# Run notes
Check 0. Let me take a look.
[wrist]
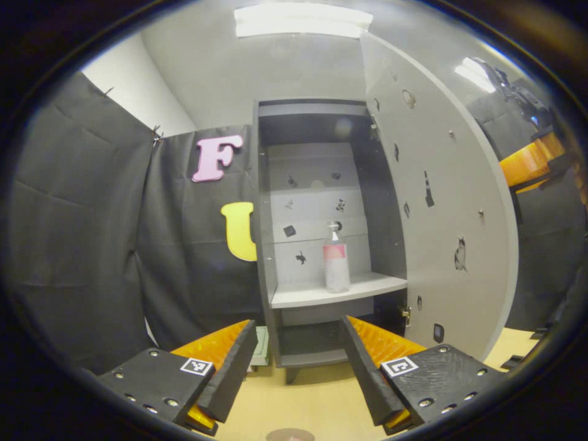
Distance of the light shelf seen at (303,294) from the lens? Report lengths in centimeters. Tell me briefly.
Approximately 52.2 cm.
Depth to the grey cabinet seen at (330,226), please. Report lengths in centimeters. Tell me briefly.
52.6 cm, roughly.
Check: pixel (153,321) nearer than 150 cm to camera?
yes
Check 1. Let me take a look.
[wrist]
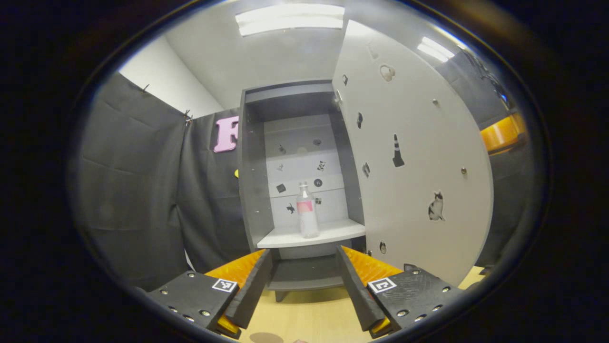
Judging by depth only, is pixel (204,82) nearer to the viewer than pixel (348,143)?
no
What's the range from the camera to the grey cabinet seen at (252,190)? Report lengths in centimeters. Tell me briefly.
The grey cabinet seen at (252,190) sits about 52.7 cm away.
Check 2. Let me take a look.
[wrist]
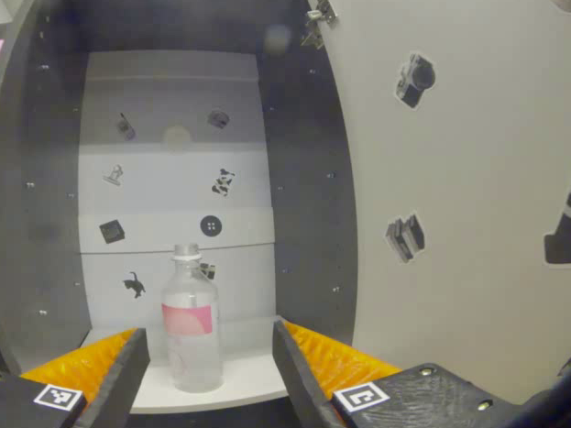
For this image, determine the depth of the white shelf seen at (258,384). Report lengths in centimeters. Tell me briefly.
The white shelf seen at (258,384) sits about 33.2 cm away.
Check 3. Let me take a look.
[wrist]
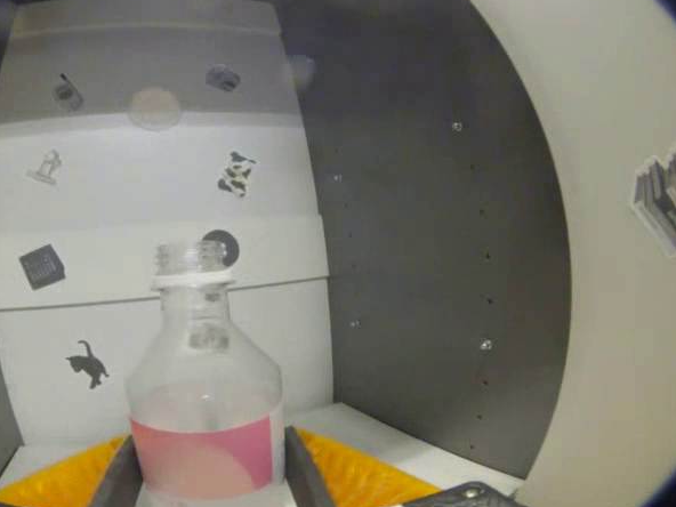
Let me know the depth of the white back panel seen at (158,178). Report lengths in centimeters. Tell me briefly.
Its depth is about 34.9 cm.
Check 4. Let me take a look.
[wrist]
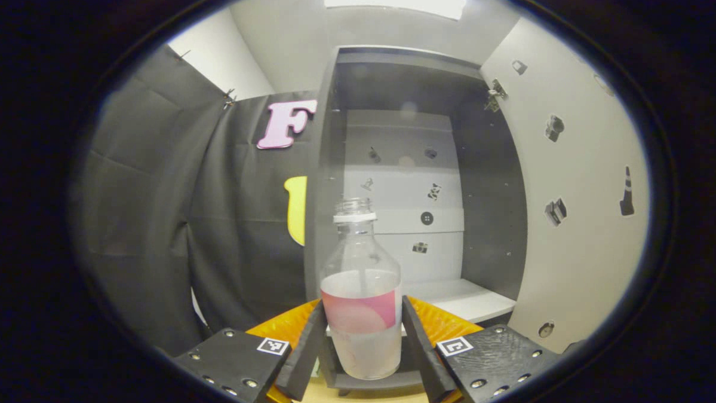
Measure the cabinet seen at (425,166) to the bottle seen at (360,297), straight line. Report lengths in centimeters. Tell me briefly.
Best guess: 57.0 cm.
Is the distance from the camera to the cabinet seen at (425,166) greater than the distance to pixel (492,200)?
yes
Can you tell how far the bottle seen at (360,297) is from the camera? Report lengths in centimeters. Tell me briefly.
It's about 10.6 cm away.
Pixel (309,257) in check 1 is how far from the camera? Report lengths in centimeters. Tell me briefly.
About 68.1 cm from the camera.
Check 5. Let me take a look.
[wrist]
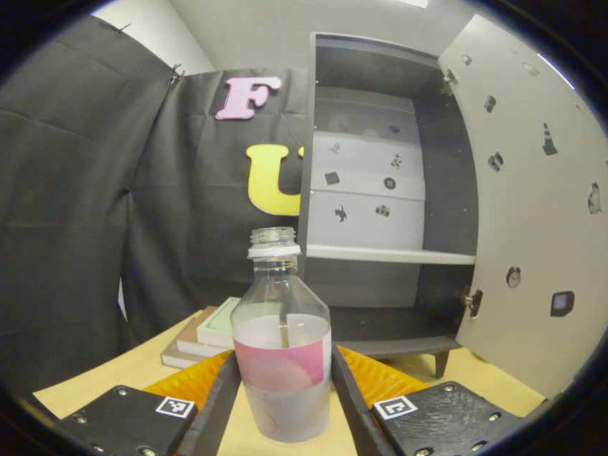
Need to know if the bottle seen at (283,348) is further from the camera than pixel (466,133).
no
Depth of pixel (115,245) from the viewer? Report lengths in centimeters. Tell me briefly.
I'd say 69.4 cm.
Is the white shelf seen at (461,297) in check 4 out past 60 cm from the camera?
no
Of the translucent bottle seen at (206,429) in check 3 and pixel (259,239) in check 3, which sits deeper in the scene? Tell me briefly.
That would be pixel (259,239) in check 3.
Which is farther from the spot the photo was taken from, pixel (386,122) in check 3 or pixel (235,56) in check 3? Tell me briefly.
Pixel (235,56) in check 3, by depth.
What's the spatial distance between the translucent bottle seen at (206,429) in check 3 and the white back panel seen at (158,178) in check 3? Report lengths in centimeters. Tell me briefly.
My estimate is 33.1 cm.
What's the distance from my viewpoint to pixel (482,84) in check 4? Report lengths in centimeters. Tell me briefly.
About 33.8 cm.
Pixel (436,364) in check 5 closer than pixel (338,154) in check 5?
yes
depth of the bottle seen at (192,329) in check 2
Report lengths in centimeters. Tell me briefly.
I'd say 28.5 cm.
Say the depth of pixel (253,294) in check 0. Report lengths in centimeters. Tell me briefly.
I'd estimate 86.2 cm.
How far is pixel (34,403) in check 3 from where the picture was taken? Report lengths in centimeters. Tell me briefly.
25.6 cm or so.
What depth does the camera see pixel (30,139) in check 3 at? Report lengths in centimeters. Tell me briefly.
Looks like 27.4 cm.
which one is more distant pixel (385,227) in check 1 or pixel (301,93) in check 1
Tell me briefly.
The farther one is pixel (301,93) in check 1.
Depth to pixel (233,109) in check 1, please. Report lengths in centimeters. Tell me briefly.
117.7 cm or so.
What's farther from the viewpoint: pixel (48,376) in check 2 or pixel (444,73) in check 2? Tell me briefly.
Pixel (444,73) in check 2 is the farther one.
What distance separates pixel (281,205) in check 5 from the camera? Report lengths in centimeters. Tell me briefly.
Estimated at 86.8 cm.
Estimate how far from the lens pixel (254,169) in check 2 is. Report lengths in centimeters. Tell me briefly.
About 59.6 cm from the camera.
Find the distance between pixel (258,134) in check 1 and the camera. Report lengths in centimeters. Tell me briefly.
That's 70.8 cm.
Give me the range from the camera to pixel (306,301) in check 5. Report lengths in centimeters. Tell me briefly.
Looks like 12.1 cm.
